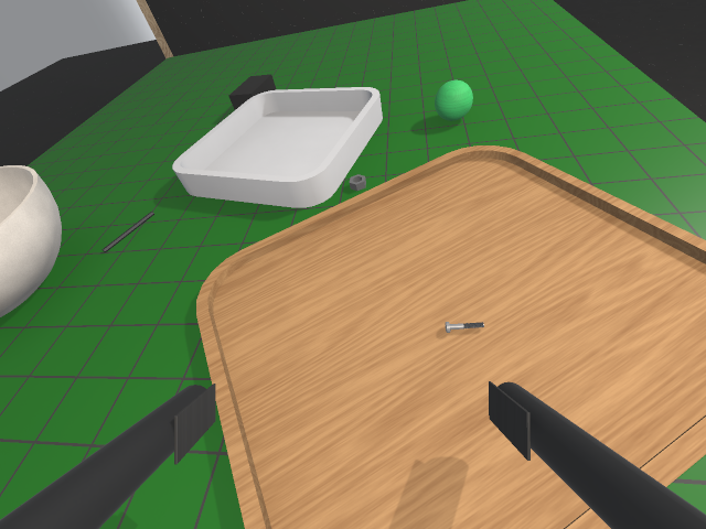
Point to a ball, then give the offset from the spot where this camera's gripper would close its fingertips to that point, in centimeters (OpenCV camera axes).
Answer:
(453, 100), offset (9.2, -20.2, 18.3)

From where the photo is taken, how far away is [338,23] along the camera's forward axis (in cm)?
70.9

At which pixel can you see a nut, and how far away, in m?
[357,182], 0.288 m

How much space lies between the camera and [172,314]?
0.233 metres

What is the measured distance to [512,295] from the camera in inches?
7.58

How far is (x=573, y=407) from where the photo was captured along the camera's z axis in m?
0.150

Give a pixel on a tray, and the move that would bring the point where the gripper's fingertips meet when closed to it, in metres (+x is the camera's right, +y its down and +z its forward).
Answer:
(409, 393), offset (0.027, 0.010, 0.033)

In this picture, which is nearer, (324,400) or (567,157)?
(324,400)

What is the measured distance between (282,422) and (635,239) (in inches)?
8.76

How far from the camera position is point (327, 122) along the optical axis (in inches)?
15.08

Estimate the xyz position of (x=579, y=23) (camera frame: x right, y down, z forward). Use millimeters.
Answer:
(298, -316, 455)

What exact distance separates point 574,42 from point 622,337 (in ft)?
1.368

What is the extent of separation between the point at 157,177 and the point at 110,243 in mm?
106

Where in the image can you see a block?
(252, 89)

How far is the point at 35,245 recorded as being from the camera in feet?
0.798

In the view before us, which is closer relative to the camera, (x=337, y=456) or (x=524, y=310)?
(x=337, y=456)

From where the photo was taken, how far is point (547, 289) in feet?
0.627

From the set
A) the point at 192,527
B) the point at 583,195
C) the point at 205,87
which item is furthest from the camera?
the point at 205,87

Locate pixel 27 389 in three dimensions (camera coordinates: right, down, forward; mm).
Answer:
(-200, 77, 213)

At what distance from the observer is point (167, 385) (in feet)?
0.647

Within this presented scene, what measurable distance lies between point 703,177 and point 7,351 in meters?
0.486

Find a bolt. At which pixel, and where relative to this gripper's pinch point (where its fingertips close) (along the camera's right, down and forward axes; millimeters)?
(462,325), offset (58, -21, 48)
